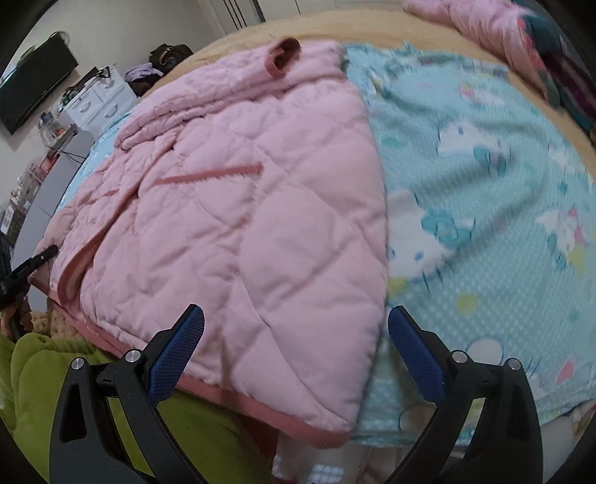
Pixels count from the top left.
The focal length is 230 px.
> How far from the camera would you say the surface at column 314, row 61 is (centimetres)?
27.7 cm
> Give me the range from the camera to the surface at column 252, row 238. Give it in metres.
0.146 m
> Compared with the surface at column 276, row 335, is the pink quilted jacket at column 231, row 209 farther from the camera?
yep
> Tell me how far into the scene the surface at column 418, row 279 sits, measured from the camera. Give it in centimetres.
12.9 cm
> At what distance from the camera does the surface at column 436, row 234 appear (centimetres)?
14.0 cm
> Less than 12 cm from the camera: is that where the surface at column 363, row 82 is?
nope
